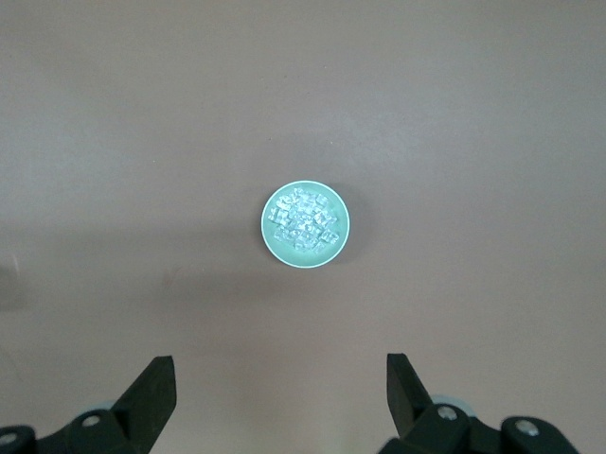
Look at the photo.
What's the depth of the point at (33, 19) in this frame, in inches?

22.9 inches.

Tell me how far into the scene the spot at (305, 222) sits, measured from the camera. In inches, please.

23.0 inches.

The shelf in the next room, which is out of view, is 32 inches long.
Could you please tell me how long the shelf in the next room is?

32 inches

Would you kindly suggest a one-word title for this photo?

Cubes

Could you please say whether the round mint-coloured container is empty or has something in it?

It has something in it

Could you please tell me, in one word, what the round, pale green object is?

Bowl

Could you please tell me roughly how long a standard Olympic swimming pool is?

50 metres

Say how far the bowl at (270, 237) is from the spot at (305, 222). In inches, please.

2.4 inches.

